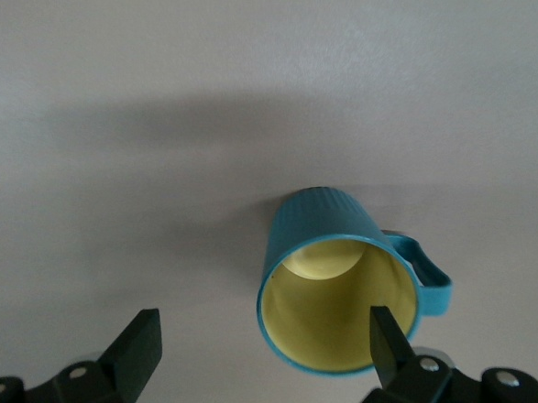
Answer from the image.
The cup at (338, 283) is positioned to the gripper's right.
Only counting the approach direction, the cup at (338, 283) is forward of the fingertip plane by 8.7 cm.
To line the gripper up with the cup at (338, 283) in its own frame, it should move 4.7 cm to the right and 2.1 cm down.
